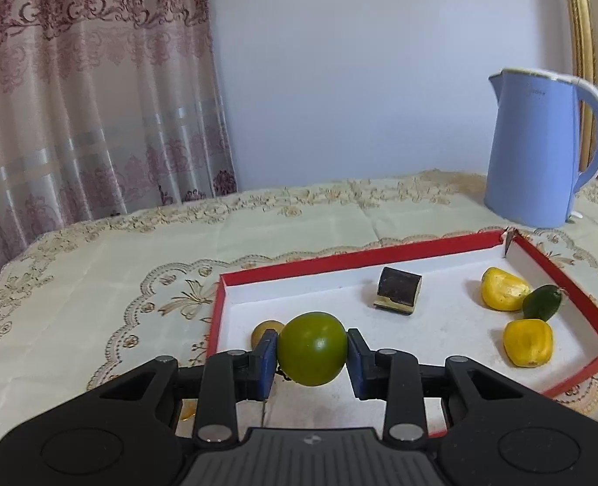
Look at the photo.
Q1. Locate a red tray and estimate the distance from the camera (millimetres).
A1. (358, 254), 309 millimeters

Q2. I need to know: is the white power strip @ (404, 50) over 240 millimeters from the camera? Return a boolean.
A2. Not visible

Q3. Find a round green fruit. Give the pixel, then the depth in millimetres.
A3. (312, 348), 126 millimeters

